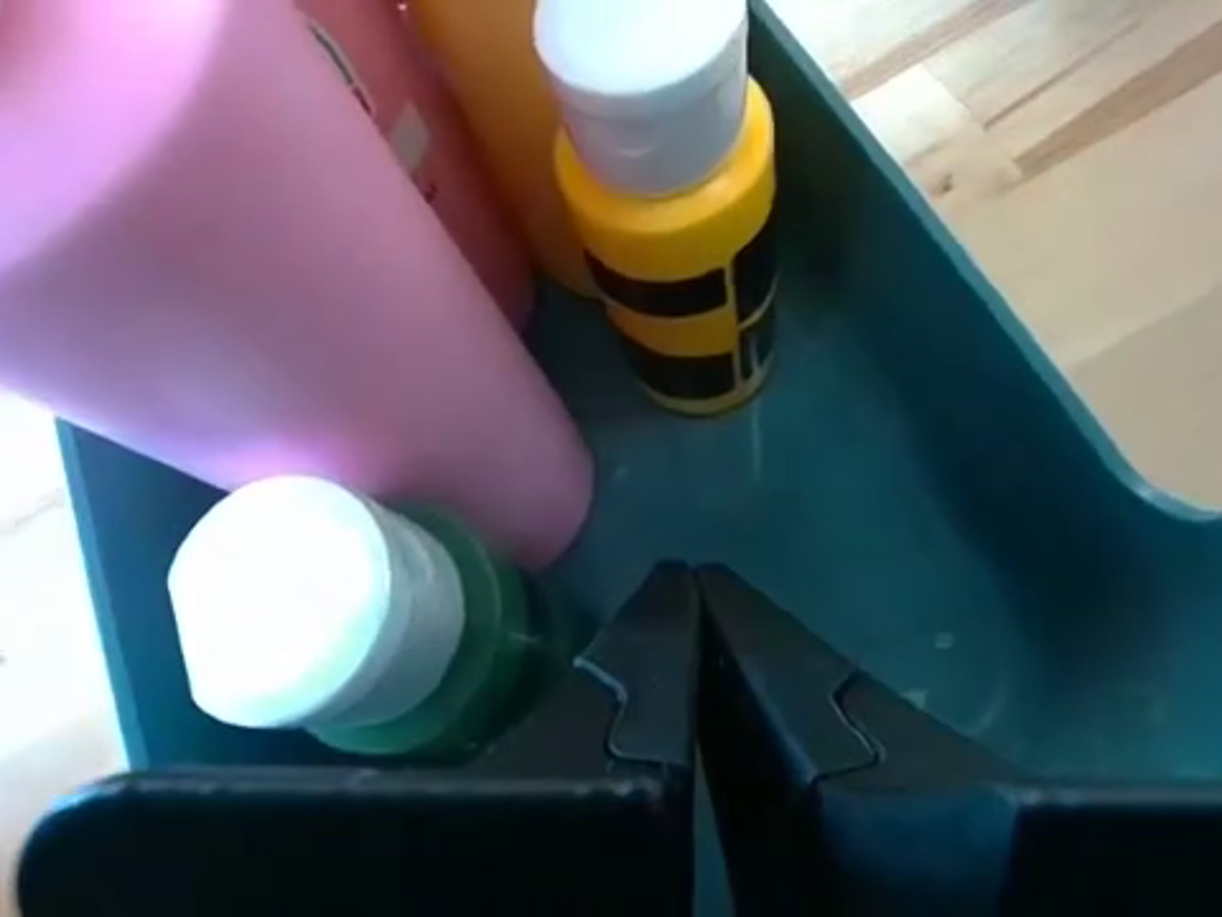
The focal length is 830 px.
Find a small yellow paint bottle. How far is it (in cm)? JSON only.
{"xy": [663, 151], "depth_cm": 10.8}
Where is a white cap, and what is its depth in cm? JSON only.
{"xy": [311, 582], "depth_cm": 8.6}
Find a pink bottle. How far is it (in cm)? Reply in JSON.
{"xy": [108, 212], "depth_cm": 6.1}
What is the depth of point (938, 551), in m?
0.169
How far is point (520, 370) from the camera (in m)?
0.134
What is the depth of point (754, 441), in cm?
18.5
